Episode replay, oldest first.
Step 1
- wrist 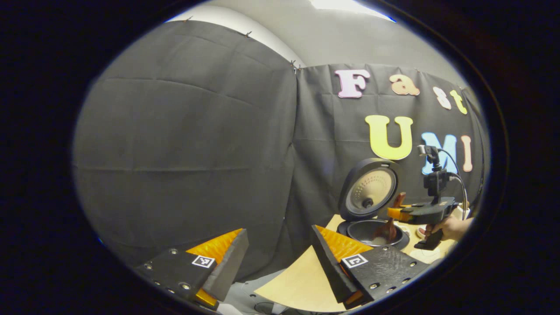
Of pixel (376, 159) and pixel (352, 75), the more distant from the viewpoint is pixel (352, 75).
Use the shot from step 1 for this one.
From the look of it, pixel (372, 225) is 39.5 centimetres from the camera.
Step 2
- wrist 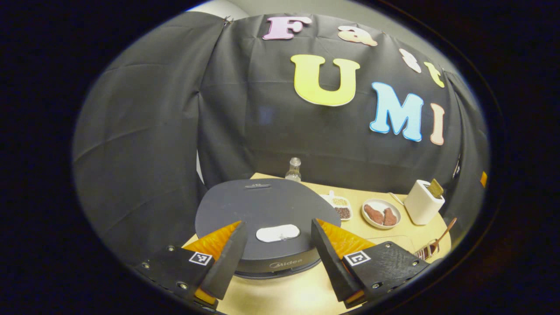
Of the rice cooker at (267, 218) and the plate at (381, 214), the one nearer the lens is the rice cooker.
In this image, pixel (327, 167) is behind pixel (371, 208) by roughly 23.3 centimetres.
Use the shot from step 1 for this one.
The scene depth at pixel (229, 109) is 64.2 centimetres.
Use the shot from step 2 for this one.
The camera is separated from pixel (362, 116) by 58.4 centimetres.
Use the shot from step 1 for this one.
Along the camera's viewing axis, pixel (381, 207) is 42.2 centimetres out.
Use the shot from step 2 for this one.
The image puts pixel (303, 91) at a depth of 59.2 centimetres.
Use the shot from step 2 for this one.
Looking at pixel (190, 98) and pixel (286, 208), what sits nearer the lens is pixel (286, 208).
